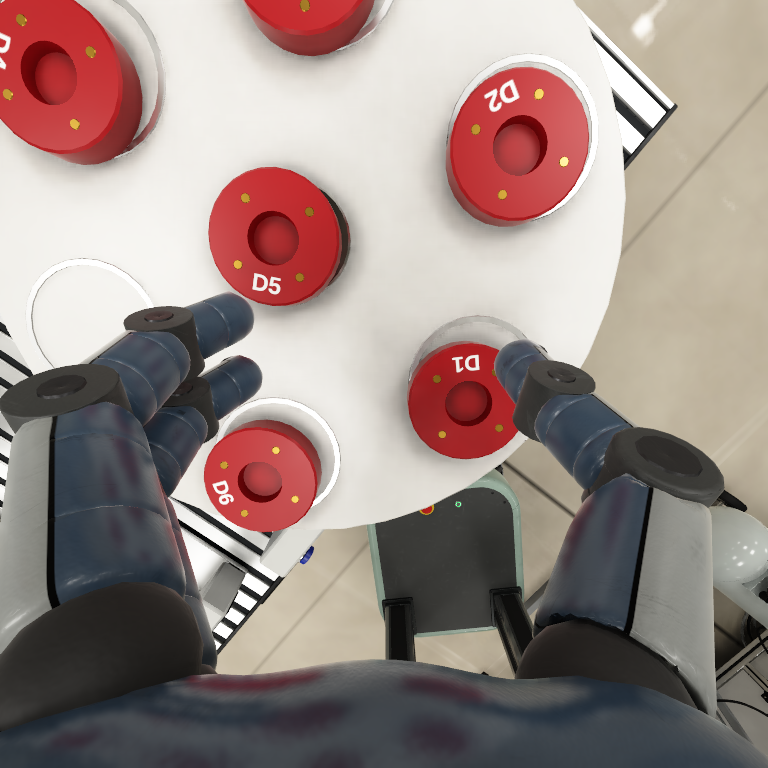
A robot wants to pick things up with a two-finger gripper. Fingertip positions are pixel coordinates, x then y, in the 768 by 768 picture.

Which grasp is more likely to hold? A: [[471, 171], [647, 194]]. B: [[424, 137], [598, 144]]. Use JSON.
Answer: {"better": "B", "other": "finger_hits_object"}

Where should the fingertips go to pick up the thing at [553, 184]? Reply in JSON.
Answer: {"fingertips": [[443, 91], [572, 221]]}

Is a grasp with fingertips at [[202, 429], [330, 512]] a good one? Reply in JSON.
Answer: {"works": true}

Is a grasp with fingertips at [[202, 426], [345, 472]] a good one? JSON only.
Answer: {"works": true}

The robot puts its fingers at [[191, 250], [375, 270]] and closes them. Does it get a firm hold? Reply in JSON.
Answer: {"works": true}

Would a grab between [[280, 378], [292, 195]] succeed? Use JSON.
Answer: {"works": false, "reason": "finger_hits_object"}

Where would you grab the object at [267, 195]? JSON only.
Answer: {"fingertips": [[244, 319], [327, 158]]}

